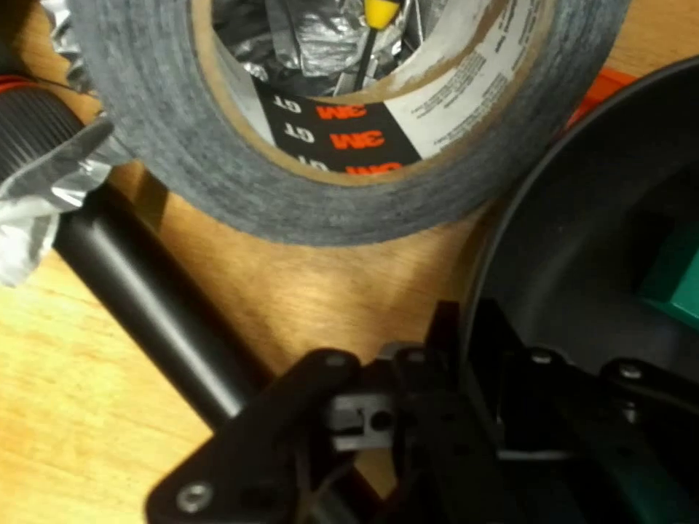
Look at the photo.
### Quick one: depth of the bowl located at (574, 239)?
188mm

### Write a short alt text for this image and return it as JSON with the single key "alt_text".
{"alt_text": "A roll of grey tape, a black round container and a black cylindrical handle on a wooden surface, with a gripper in front"}

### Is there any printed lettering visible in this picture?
Yes, there is printed lettering on the inside of the tape roll.

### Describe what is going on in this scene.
A black gripper reaches in over a wooden surface, with its jaws at the rim of a dark round container that has a green object inside. A large roll of grey tape lies at the top, with silvery crumpled material and a yellow-tipped item seen through its hole. On the left is a black cylindrical handle with a piece of shiny foil beside it.

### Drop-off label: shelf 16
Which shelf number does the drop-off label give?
Shelf 16

### Judging from the image, how far is the bowl located at (574, 239) from the surface at (534, 81)?
70mm

